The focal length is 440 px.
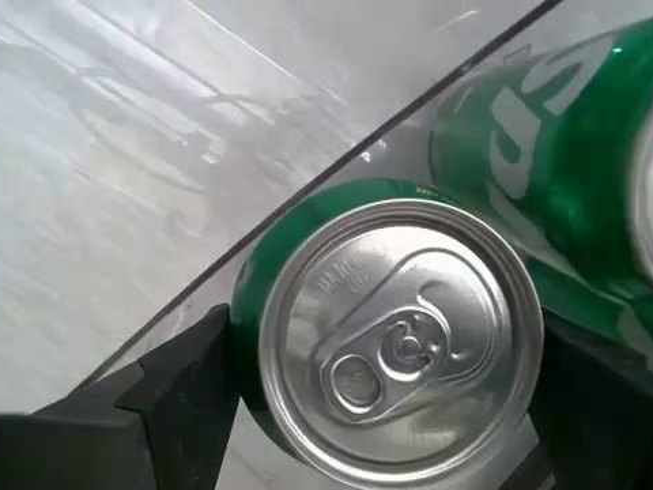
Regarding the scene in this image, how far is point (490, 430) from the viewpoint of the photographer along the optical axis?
0.088 metres

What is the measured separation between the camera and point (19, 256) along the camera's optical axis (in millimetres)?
210

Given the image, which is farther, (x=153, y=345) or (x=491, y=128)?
(x=153, y=345)

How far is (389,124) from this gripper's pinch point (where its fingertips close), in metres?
0.119

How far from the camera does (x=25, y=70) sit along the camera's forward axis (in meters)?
0.189

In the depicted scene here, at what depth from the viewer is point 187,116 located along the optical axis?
0.197 m

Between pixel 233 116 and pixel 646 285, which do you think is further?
pixel 233 116

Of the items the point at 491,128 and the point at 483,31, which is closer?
the point at 491,128

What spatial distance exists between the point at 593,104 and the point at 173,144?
0.166m

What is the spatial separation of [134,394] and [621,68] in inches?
4.41

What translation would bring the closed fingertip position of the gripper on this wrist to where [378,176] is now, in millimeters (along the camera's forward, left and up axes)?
(98, -11, 51)

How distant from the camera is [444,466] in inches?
3.40

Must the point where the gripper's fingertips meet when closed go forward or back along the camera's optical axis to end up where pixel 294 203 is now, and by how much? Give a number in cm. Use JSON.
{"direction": "forward", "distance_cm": 10.0}

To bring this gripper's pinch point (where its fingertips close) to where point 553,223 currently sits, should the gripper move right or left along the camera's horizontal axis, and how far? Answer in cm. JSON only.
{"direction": "right", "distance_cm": 4.2}

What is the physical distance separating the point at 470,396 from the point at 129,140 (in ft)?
0.586

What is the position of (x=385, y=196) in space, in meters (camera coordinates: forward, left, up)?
(0.085, -0.011, 0.009)

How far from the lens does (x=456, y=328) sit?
8.5 centimetres

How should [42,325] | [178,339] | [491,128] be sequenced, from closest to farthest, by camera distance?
[178,339]
[491,128]
[42,325]

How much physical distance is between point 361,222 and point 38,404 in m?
0.231

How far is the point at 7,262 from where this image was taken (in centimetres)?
21.1

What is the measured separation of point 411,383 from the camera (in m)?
0.085

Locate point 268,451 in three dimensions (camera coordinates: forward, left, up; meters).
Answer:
(0.242, 0.032, -0.113)

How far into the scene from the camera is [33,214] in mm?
205

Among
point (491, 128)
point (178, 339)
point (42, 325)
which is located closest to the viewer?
point (178, 339)

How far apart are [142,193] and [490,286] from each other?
170mm

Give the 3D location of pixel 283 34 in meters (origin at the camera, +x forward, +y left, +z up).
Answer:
(0.190, 0.018, 0.090)

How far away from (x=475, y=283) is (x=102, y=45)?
185 millimetres
